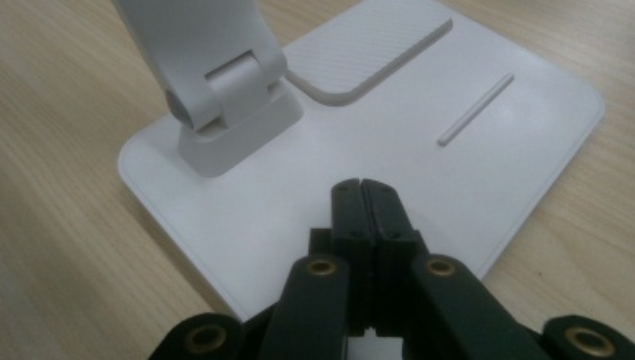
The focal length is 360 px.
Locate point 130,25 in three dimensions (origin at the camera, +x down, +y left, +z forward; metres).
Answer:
(-0.042, 0.050, 0.098)

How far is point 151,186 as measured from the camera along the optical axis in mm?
125

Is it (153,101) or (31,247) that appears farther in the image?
(153,101)

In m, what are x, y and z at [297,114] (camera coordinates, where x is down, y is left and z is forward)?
(-0.026, 0.008, 0.140)

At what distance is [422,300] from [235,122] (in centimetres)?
8.8

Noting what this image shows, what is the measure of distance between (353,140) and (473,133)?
1.86 inches

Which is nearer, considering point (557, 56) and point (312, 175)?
point (312, 175)

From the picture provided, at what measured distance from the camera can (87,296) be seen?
0.388ft

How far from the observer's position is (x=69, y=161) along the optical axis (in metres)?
0.151

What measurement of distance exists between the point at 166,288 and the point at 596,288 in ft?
0.475

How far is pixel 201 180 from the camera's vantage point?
12.7cm

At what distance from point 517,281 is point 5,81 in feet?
0.801

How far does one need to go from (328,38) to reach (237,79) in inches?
2.55

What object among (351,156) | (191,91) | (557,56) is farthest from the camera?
(557,56)

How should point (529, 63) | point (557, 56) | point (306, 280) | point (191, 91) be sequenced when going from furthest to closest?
point (557, 56)
point (529, 63)
point (191, 91)
point (306, 280)

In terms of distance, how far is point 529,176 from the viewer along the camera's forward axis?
0.419 feet

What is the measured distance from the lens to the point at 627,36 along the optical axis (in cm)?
19.7

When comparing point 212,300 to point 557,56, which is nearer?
point 212,300

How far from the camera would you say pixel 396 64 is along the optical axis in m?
0.156

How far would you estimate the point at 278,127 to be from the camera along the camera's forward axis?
13.6 centimetres

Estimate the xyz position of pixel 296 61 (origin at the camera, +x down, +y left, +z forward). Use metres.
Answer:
(-0.051, 0.009, 0.154)

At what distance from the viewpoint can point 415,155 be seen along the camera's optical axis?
0.133 metres

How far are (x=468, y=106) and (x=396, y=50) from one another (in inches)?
1.57
